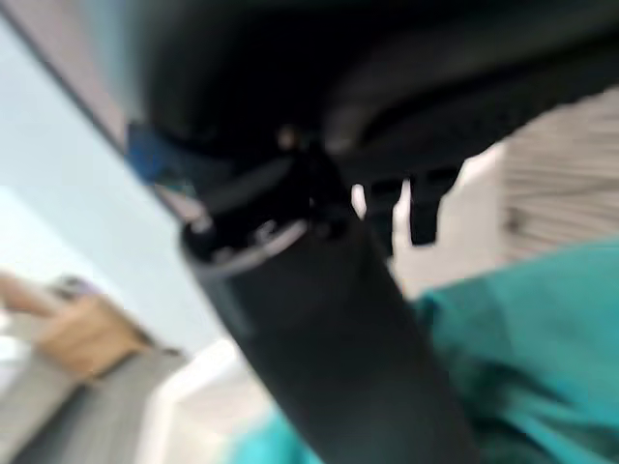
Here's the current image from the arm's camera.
the point at <574, 266> vs the point at <322, 151> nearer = The point at <322, 151>.
depth of the point at <428, 117> = 2.3 inches.
camera-to-point at <299, 344> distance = 2.4 inches.
camera range to the point at <366, 255> = 2.3 inches.
the point at <409, 421> distance to camera = 2.8 inches.
the point at <361, 172> depth value = 2.9 inches.
